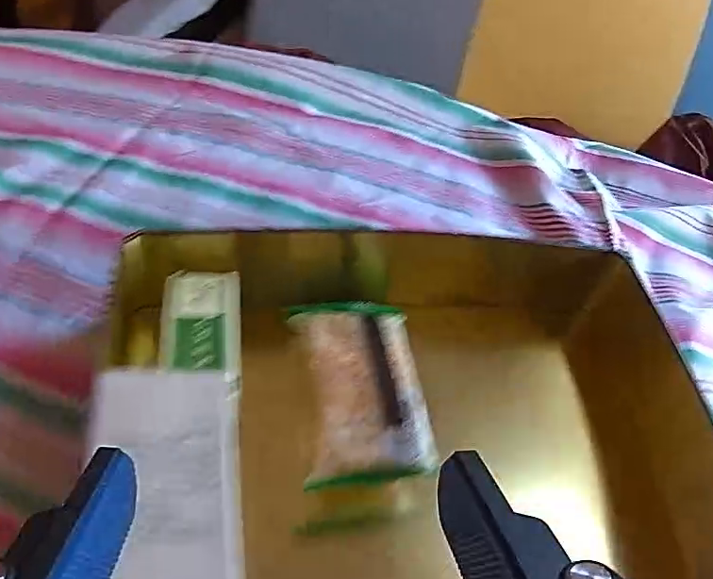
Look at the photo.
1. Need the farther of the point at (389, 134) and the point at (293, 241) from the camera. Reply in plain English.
The more distant is the point at (389, 134).
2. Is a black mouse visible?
no
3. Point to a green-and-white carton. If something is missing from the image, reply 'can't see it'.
(207, 333)
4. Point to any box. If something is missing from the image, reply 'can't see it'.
(620, 418)
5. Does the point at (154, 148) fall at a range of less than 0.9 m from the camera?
yes
